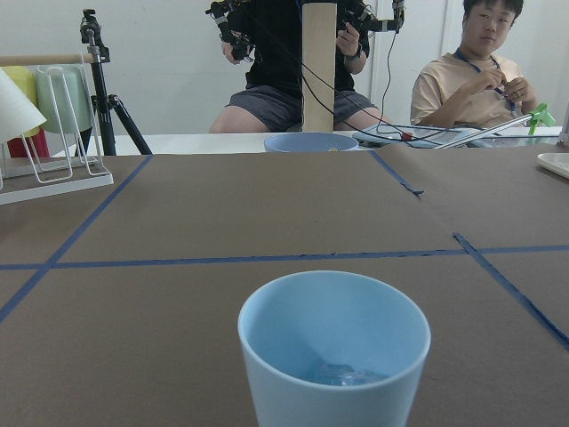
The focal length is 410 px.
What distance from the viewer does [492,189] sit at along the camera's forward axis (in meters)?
0.562

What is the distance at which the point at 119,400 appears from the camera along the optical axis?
239mm

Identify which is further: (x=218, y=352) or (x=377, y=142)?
(x=377, y=142)

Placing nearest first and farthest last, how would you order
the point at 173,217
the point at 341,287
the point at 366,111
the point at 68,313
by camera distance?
the point at 341,287, the point at 68,313, the point at 173,217, the point at 366,111

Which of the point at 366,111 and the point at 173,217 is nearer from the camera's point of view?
the point at 173,217

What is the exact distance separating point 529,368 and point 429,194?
321 mm

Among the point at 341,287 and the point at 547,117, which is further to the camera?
the point at 547,117

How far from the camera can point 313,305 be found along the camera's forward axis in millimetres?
207

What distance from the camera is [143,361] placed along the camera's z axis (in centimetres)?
26.8

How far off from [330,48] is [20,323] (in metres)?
1.166

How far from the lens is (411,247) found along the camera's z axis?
1.341 feet

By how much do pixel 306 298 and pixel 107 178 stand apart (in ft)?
1.582

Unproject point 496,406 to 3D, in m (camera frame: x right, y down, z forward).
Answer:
(0.119, 0.107, 0.231)

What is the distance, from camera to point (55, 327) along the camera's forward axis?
301 mm

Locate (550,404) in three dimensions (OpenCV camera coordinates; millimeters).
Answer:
(150, 106, 231)

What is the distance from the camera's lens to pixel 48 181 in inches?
22.67

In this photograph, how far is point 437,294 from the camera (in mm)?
333

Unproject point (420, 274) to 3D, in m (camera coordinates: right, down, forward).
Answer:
(0.119, 0.051, 0.362)

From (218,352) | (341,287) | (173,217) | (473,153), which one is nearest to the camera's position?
(341,287)

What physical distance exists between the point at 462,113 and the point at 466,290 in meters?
1.389

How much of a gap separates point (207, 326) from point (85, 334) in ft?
0.282

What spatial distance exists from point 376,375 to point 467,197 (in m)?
0.398

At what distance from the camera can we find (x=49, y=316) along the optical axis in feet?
1.027
